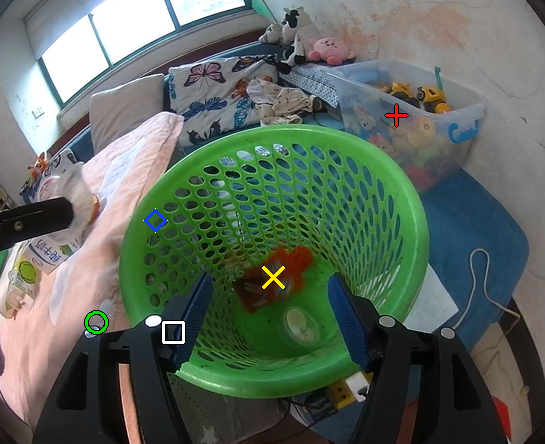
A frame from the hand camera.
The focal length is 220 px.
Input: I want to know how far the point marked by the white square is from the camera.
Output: approx. 0.070 metres
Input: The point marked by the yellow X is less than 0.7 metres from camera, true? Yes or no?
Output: yes
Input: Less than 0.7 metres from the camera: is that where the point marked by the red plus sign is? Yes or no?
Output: yes
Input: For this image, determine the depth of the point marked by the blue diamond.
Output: approx. 0.213 metres
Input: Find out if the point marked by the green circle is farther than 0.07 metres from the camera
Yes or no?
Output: yes
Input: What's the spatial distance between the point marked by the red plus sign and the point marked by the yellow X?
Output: approx. 0.447 metres
